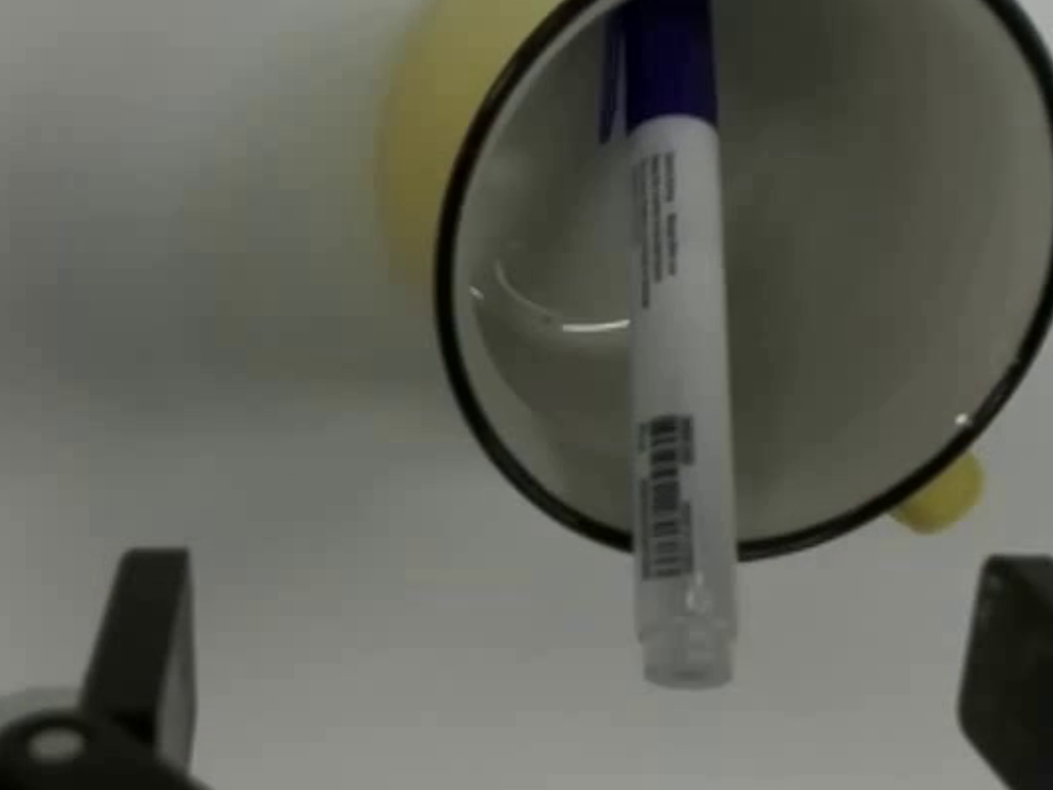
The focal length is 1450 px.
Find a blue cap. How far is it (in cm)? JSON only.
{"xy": [666, 24], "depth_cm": 24.8}
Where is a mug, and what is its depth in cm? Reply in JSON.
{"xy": [903, 196], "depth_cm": 24.4}
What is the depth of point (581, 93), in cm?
27.9
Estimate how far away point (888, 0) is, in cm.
21.5
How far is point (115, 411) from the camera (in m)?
0.30
